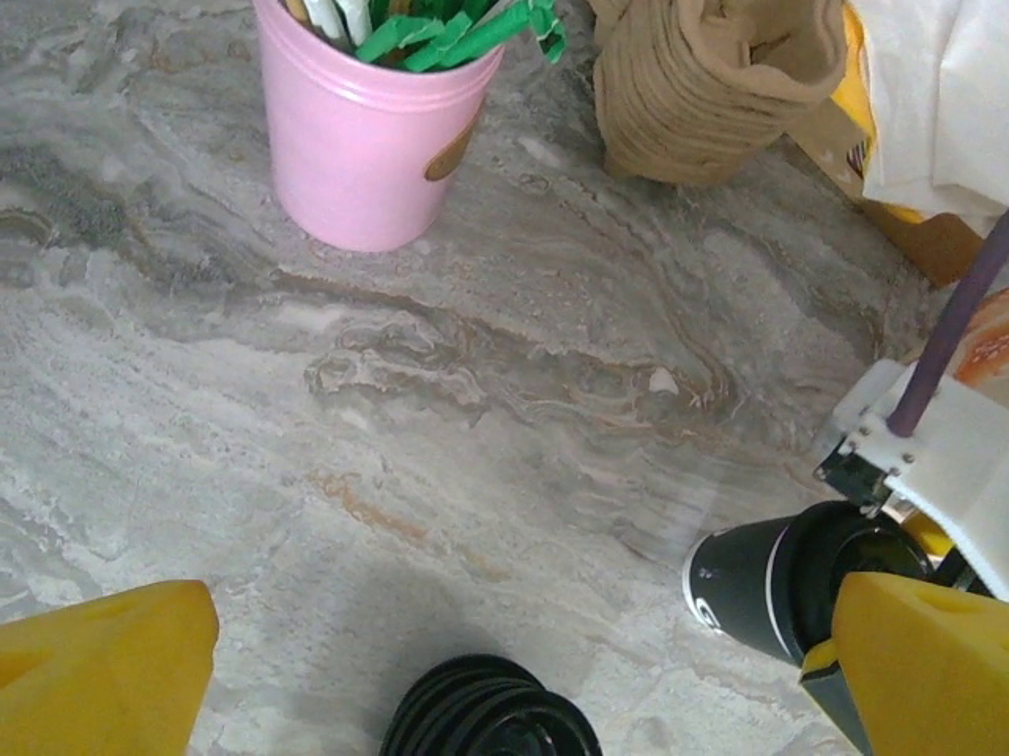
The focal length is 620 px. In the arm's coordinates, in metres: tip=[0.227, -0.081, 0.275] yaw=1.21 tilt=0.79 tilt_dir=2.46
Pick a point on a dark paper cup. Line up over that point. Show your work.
Dark paper cup: at (755, 588)
Where the gripper would land: (374, 576)
Offset right in the picture: about 0.175 m
Offset up in the picture: about -0.004 m
Picture right, in the arm's axes = (cos(yaw), sin(yaw)) = (cos(1.21), sin(1.21)) = (0.353, 0.936)
Picture up, in the arm's axes = (-sin(yaw), cos(yaw)) = (-0.936, 0.353)
Move = offset right * picture right + offset up * picture up = 0.175 * (0.353, 0.936) + (-0.004) * (-0.936, 0.353) = (0.066, 0.162) m
Goal = tip + move = (0.227, -0.081) + (0.066, 0.162) = (0.293, 0.081) m
Length of the move = sqrt(0.066^2 + 0.162^2) = 0.175 m
Lined up before moving (within 0.02 m)? 0.175 >= 0.02, so no
